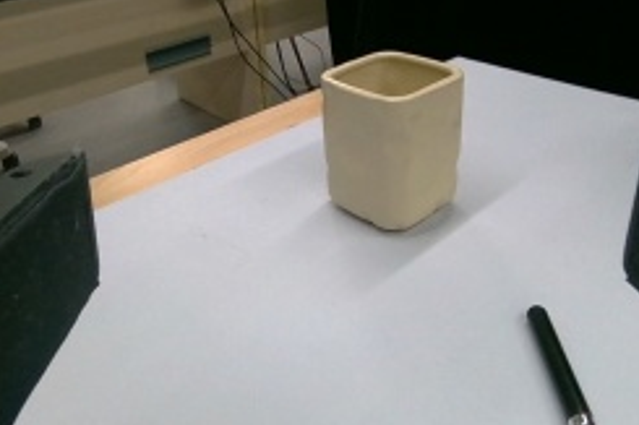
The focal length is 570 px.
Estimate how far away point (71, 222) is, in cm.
8.4
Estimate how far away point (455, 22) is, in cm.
138.3
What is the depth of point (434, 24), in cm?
144.3
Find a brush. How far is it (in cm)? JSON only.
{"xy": [562, 374], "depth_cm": 28.2}
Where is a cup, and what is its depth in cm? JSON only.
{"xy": [395, 139], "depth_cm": 37.1}
